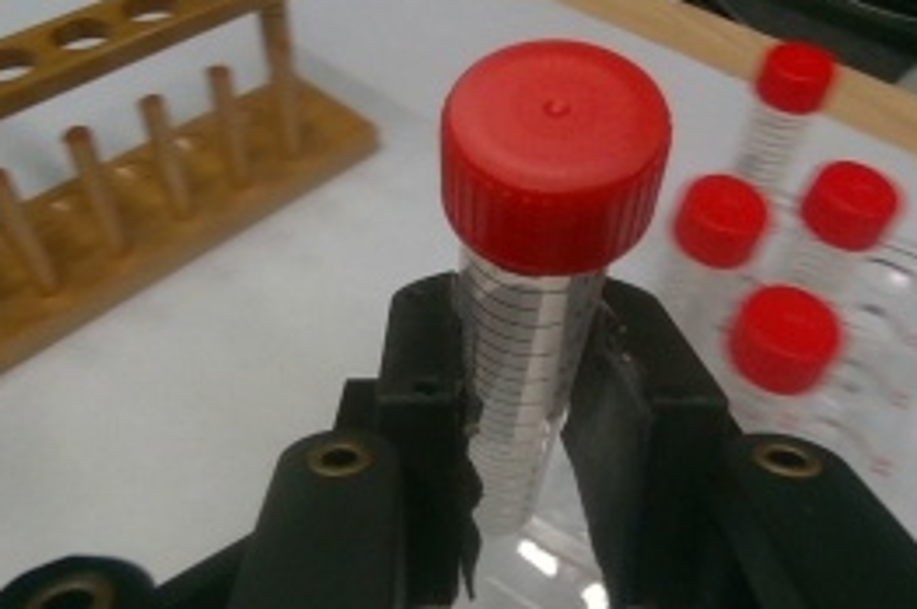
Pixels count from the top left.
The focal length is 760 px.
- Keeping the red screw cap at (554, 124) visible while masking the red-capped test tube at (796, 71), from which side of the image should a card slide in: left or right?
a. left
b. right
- b
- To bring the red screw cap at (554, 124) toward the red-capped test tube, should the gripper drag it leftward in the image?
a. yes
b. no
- b
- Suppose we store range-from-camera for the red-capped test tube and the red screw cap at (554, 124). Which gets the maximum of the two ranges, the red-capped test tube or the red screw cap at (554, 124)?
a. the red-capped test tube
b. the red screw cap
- a
